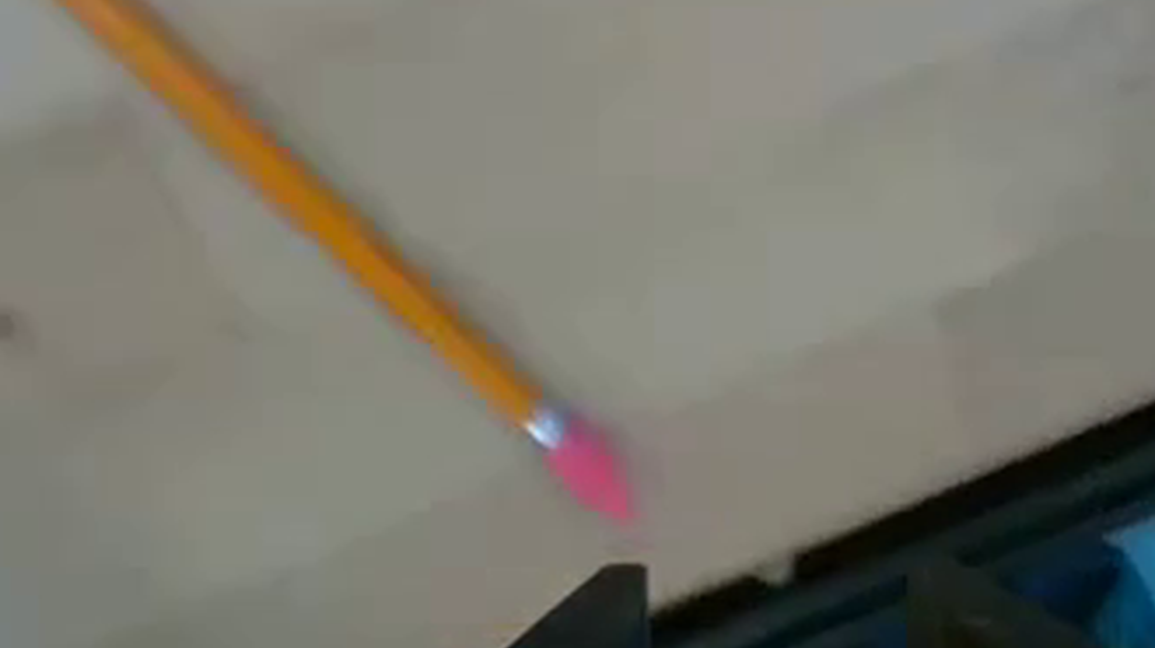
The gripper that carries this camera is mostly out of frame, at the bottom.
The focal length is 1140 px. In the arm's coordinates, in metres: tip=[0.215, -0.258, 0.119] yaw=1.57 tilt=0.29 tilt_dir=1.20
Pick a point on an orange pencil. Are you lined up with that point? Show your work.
Orange pencil: at (393, 285)
Going straight down, the gripper lands at: (548, 253)
Gap right in the image ≈ -0.029 m
Gap up in the image ≈ -0.003 m
Image right, in the arm's axes = (cos(yaw), sin(yaw)) = (cos(1.57), sin(1.57)) = (0.001, 1.000)
Image up, in the arm's axes = (-sin(yaw), cos(yaw)) = (-1.000, 0.001)
Move = gap right × image right + gap up × image up = -0.029 × (0.001, 1.000) + (-0.003) × (-1.000, 0.001) = (0.003, -0.029) m
New position = tip + move = (0.215, -0.258) + (0.003, -0.029) = (0.218, -0.287) m
Length of the move = √(0.003² + (-0.029)²) = 0.029 m
Lined up (within 0.02 m)? 0.029 ≥ 0.02, so no
